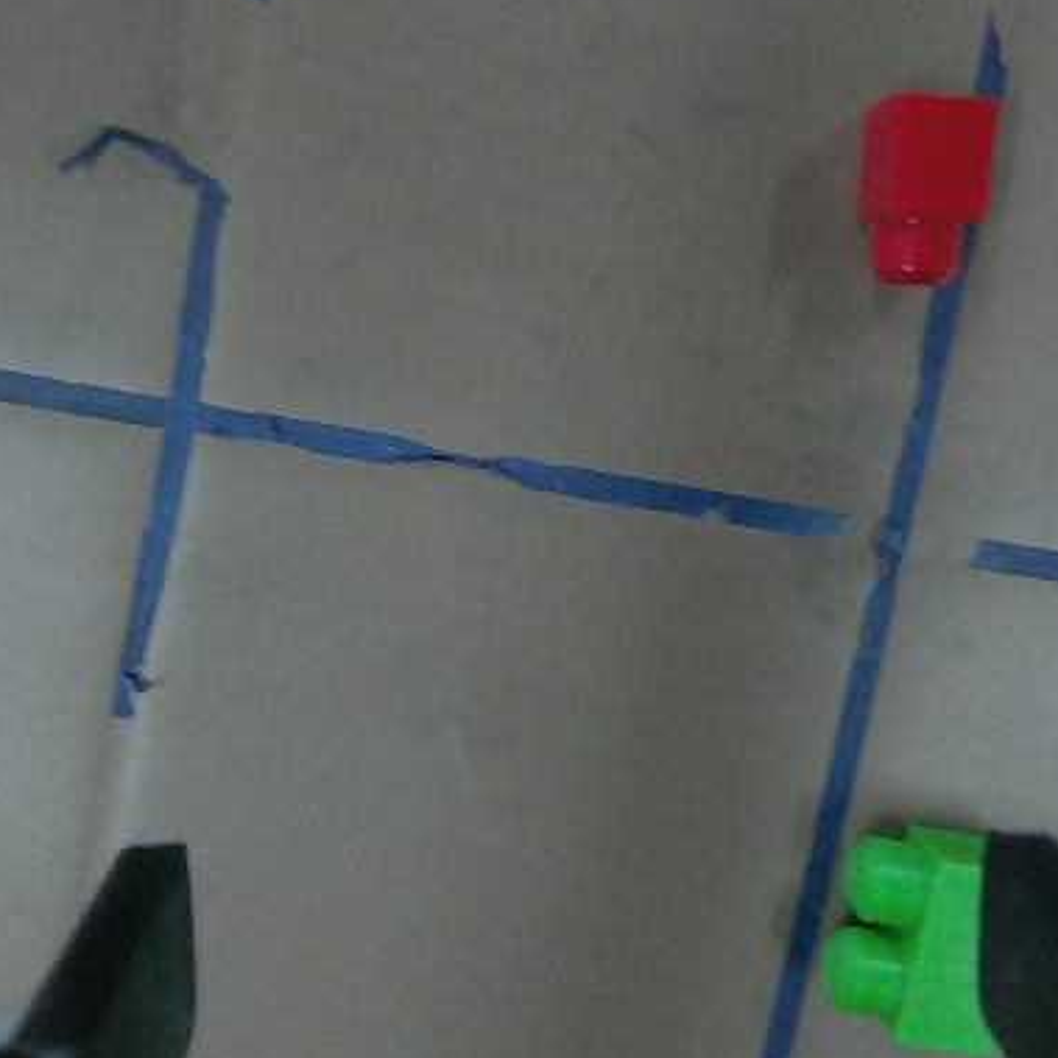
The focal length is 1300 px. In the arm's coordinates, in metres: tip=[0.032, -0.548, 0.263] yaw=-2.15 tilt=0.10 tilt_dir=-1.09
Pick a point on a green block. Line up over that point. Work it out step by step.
Green block: at (903, 967)
Going straight down, the gripper lands at: (481, 561)
Error right in the picture ~ 0.132 m
Error up in the picture ~ -0.132 m
Picture right, in the arm's axes = (cos(yaw), sin(yaw)) = (cos(-2.15), sin(-2.15)) = (-0.547, -0.837)
Picture up, in the arm's axes = (-sin(yaw), cos(yaw)) = (0.837, -0.547)
Move = error right * picture right + error up * picture up = 0.132 * (-0.547, -0.837) + (-0.132) * (0.837, -0.547) = (-0.183, -0.038) m
Goal = tip + move = (0.032, -0.548) + (-0.183, -0.038) = (-0.151, -0.586) m
Distance to move = sqrt((-0.183)**2 + (-0.038)**2) = 0.187 m
Lined up before the move (within 0.02 m)? 0.187 >= 0.02, so no
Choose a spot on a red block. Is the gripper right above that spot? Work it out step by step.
Red block: at (928, 143)
Going straight down, the gripper lands at: (481, 561)
Error right in the picture ~ 0.135 m
Error up in the picture ~ 0.128 m
Picture right, in the arm's axes = (cos(yaw), sin(yaw)) = (cos(-2.15), sin(-2.15)) = (-0.547, -0.837)
Picture up, in the arm's axes = (-sin(yaw), cos(yaw)) = (0.837, -0.547)
Move = error right * picture right + error up * picture up = 0.135 * (-0.547, -0.837) + 0.128 * (0.837, -0.547) = (0.033, -0.183) m
Goal = tip + move = (0.032, -0.548) + (0.033, -0.183) = (0.065, -0.731) m
Distance to move = sqrt(0.033**2 + (-0.183)**2) = 0.186 m
Lined up (within 0.02 m)? 0.186 >= 0.02, so no
